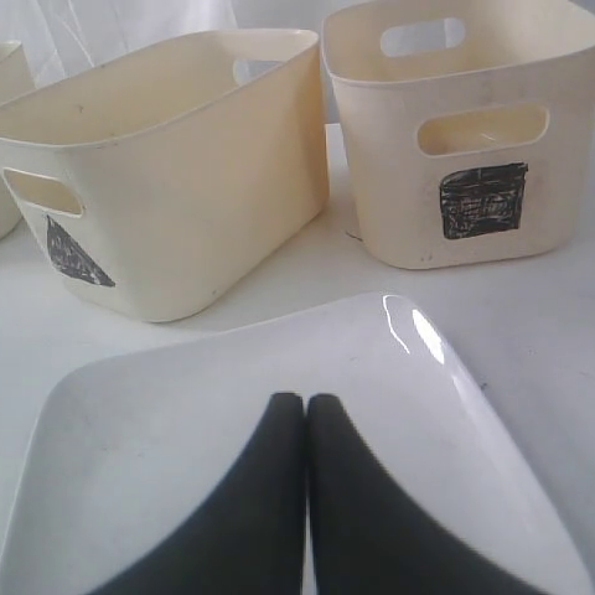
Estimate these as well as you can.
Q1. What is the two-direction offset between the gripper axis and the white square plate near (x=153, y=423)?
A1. 87 millimetres left, then 140 millimetres down

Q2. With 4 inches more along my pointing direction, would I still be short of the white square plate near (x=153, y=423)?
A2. Yep

